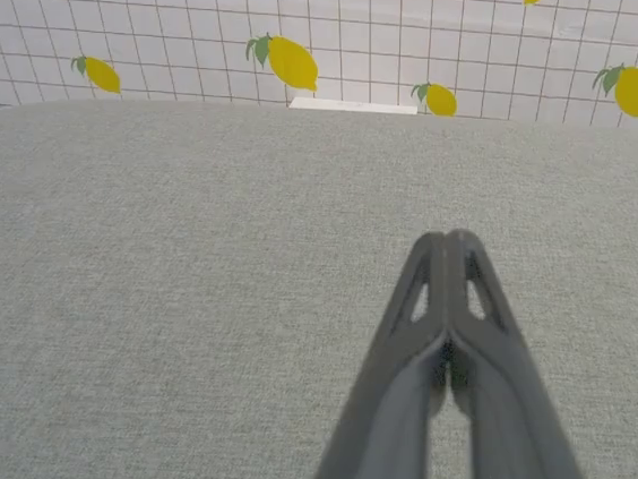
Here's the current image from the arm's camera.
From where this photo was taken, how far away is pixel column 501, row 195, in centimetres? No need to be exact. 33 centimetres
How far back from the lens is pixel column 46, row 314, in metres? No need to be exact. 0.29 metres
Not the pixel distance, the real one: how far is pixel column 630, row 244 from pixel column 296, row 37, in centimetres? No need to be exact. 75 centimetres
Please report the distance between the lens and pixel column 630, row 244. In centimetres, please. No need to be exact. 29 centimetres
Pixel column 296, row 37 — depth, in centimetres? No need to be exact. 92 centimetres
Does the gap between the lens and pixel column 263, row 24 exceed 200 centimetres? no
